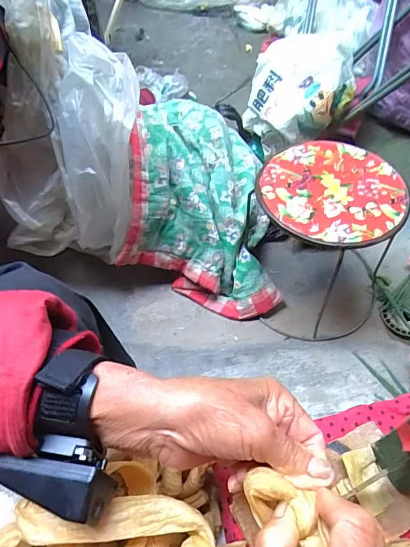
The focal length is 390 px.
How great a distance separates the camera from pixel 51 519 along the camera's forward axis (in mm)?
244

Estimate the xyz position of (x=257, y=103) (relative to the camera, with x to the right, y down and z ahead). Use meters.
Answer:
(0.145, -0.456, 1.085)

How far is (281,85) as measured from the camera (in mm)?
1032

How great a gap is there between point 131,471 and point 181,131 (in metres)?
0.789

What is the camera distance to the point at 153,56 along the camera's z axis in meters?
1.552

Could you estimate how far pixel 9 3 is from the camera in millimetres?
746

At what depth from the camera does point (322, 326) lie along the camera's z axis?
2.906 ft

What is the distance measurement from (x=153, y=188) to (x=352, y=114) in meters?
0.615

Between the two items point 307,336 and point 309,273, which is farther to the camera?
point 309,273

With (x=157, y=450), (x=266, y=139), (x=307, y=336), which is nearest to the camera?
(x=157, y=450)

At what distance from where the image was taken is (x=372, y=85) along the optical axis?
44.77 inches

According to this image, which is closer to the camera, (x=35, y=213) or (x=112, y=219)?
(x=112, y=219)

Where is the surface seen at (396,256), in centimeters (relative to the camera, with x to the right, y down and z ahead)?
(50.6, -4.5, 100.9)

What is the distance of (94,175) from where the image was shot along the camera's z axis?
2.482ft

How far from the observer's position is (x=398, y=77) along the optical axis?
0.925 m

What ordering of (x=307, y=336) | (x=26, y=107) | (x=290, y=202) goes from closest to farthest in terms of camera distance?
1. (x=290, y=202)
2. (x=26, y=107)
3. (x=307, y=336)

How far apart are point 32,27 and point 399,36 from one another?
96.1 centimetres

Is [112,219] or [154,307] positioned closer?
[112,219]

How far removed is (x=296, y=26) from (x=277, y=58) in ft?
1.303

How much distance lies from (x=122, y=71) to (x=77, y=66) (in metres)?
0.112

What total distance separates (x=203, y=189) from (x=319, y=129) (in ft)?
1.388

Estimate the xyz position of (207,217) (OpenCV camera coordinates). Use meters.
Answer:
(0.007, -0.118, 0.852)

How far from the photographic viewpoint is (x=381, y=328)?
2.894 feet
